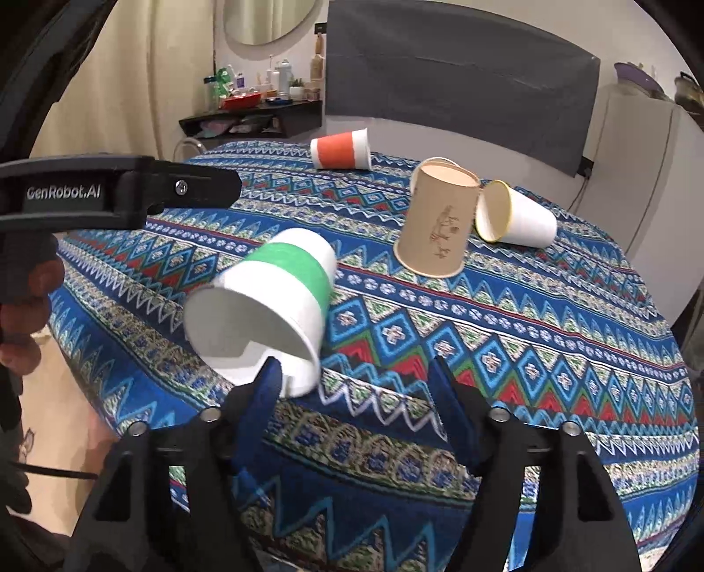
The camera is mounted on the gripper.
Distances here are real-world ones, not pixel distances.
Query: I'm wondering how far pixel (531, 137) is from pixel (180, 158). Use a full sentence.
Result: The Euclidean distance from pixel (180, 158) to pixel (531, 137) measures 1567 millimeters.
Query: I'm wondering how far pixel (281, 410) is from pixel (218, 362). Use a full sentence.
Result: The Euclidean distance from pixel (218, 362) to pixel (281, 410) measures 46 millimeters.
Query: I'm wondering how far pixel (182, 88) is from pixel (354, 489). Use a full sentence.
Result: The Euclidean distance from pixel (354, 489) to pixel (182, 88) measures 1552 millimeters.
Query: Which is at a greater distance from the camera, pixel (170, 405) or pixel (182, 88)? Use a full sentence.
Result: As for pixel (170, 405) and pixel (182, 88), the farther away is pixel (182, 88).
